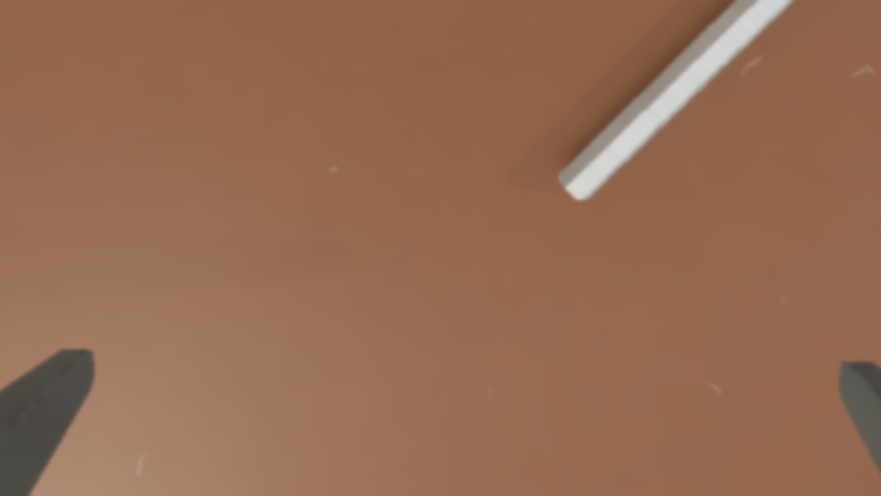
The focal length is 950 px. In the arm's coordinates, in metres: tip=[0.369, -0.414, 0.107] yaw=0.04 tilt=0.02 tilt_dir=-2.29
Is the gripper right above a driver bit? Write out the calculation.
Driver bit: at (752, 11)
Where the gripper would land: (473, 242)
Gap right in the image ≈ 0.039 m
Gap up in the image ≈ 0.038 m
Image right, in the arm's axes = (cos(yaw), sin(yaw)) = (cos(0.04), sin(0.04)) = (0.999, 0.040)
Image up, in the arm's axes = (-sin(yaw), cos(yaw)) = (-0.040, 0.999)
Move = gap right × image right + gap up × image up = 0.039 × (0.999, 0.040) + 0.038 × (-0.040, 0.999) = (0.037, 0.040) m
Target = tip + move = (0.369, -0.414) + (0.037, 0.040) = (0.406, -0.374) m
Distance to move = √(0.037² + 0.040²) = 0.054 m
Lined up (within 0.02 m)? 0.054 ≥ 0.02, so no
